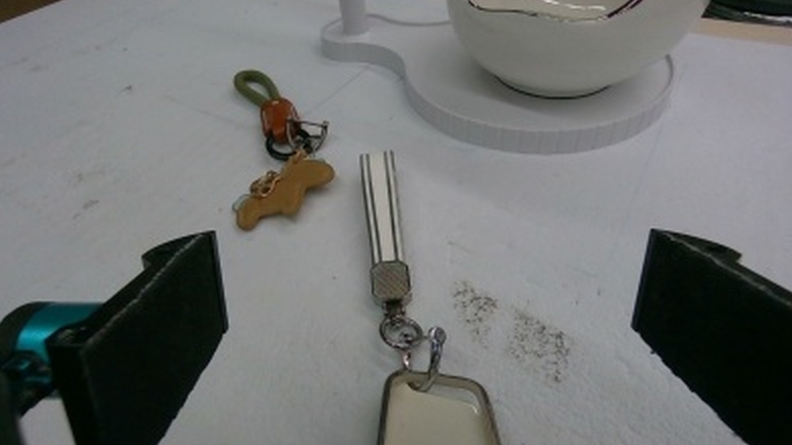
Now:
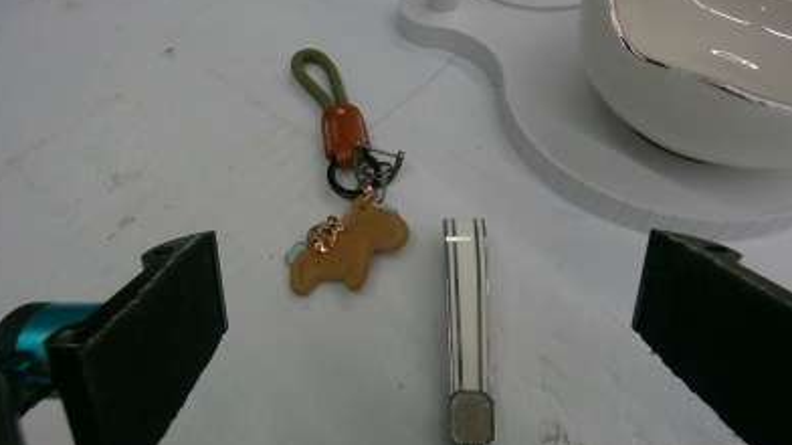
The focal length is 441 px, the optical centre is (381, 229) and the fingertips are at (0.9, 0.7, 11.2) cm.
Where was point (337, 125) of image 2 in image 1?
[273, 112]
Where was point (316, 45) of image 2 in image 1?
[253, 67]
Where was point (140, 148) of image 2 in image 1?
[102, 154]
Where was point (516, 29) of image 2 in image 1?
[415, 38]
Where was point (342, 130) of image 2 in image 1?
[277, 114]
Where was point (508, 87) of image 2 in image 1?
[409, 71]
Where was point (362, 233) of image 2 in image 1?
[296, 178]
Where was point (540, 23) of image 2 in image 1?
[434, 33]
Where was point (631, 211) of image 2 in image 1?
[509, 133]
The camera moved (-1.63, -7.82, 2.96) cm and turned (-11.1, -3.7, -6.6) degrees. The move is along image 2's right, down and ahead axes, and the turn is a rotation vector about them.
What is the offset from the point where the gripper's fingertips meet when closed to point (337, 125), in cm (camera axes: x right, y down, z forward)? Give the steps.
In image 1: (273, 112)
Lens distortion: small
Corrected for the turn = (273, 112) rotated by (11.1, 3.7, 6.6) degrees = (316, 6)
Shift in y = 6 − 125 = -119 px
Pixels from centre = 6 − 229 = -223 px
Depth = (focal length × move down − pixels from centre × move ahead) / shift = (441 × (-7.82) − (-223) × 2.96) / (-119) = (-3448.62 − (-660.08)) / (-119) = -2788.54 / (-119) = 23.4 cm
Right of the camera = (x − centre x) × depth / focal length = (337 − 381) × 23.4 / 441 = -2.3 cm
Down from the camera = (y − centre y) × depth / focal length = (125 − 229) × 23.4 / 441 = -5.5 cm
Offset = (right, down, depth) − fingertips = (-2.3, -5.5, 23.4) − (0.9, 0.7, 11.2) = (-3.2, -6.2, 12.2) cm
If I closed now, would that point be between the fingertips? no
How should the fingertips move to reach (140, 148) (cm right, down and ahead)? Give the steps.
In image 1: (102, 154)
Lens distortion: small
Corrected for the turn = (102, 154) rotated by (11.1, 3.7, 6.6) degrees = (141, 35)
Shift in y = 35 − 148 = -113 px
Pixels from centre = 35 − 229 = -194 px
Depth = (focal length × move down − pixels from centre × move ahead) / shift = (441 × (-7.82) − (-194) × 2.96) / (-113) = (-3448.62 − (-574.24)) / (-113) = -2874.38 / (-113) = 25.4 cm
Right of the camera ≈ -14.0 cm
Down from the camera ≈ -4.7 cm
Offset = (right, down, depth) − fingertips = (-14.0, -4.7, 25.4) − (0.9, 0.7, 11.2) = (-14.9, -5.4, 14.2) cm
If I closed now, would that point be between the fingertips? no
